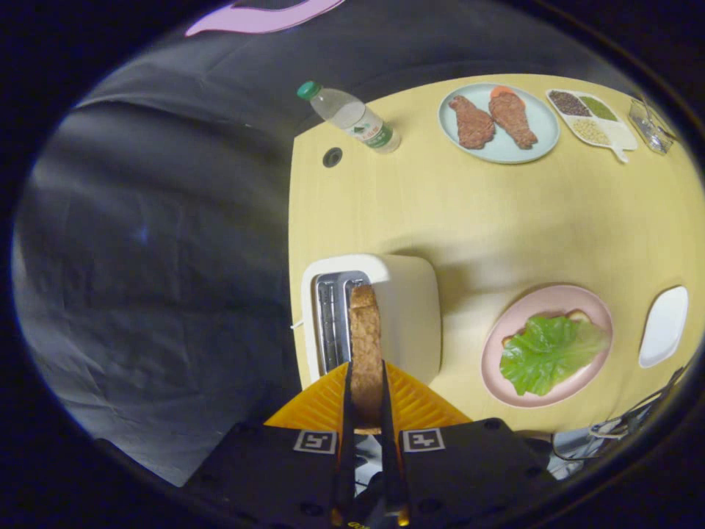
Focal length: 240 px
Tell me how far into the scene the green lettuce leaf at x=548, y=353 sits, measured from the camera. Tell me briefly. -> 218 mm.
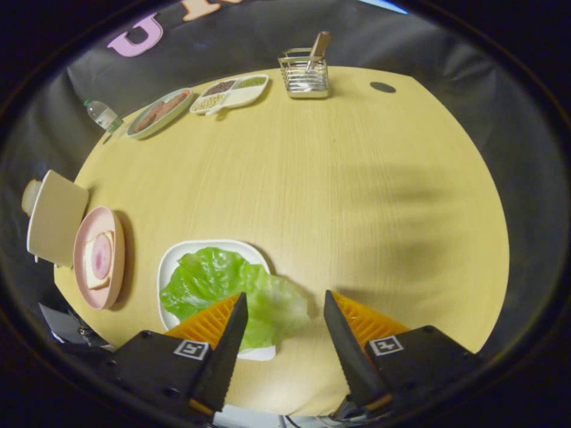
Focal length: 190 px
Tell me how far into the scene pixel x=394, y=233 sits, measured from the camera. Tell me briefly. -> 182 mm.
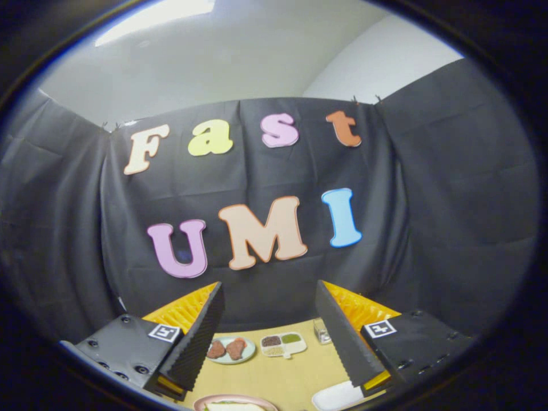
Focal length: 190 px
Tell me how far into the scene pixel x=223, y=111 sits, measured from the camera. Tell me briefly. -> 788 mm.
